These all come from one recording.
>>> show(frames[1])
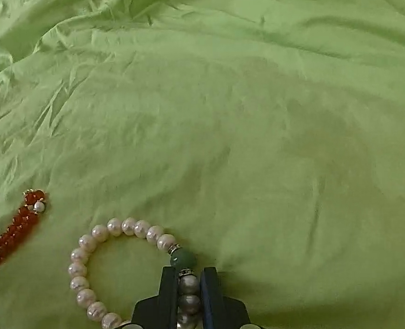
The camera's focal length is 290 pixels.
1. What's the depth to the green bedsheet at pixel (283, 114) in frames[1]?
The green bedsheet at pixel (283, 114) in frames[1] sits about 17.7 cm away.
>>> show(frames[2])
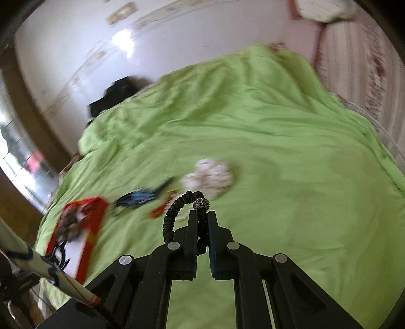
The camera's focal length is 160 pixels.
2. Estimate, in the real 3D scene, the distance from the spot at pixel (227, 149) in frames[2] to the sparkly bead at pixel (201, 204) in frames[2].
It comes to 26.4 cm.
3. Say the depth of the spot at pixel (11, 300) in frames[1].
Around 11.9 cm.
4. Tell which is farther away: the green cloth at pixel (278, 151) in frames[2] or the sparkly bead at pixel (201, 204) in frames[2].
That would be the green cloth.
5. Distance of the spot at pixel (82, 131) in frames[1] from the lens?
Close to 20.8 cm.
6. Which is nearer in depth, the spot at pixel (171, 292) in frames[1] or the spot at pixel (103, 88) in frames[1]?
The spot at pixel (171, 292) in frames[1] is nearer.
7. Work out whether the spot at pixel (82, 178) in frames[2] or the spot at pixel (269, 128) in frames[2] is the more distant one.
It's the spot at pixel (82, 178) in frames[2].
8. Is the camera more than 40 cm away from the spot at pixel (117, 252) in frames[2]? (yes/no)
no
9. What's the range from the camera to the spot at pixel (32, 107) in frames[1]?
It's about 25.5 cm away.
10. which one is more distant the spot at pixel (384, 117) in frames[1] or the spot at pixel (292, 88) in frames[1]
The spot at pixel (292, 88) in frames[1] is more distant.
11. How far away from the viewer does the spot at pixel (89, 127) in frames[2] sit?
61.9 cm or so.
